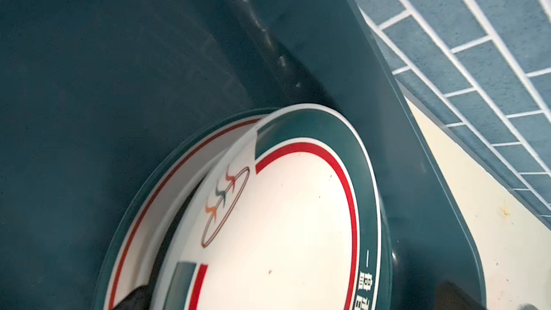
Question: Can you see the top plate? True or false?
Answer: true

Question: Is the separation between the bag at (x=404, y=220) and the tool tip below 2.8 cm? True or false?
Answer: not in frame

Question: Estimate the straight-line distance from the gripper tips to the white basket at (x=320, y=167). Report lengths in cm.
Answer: not in view

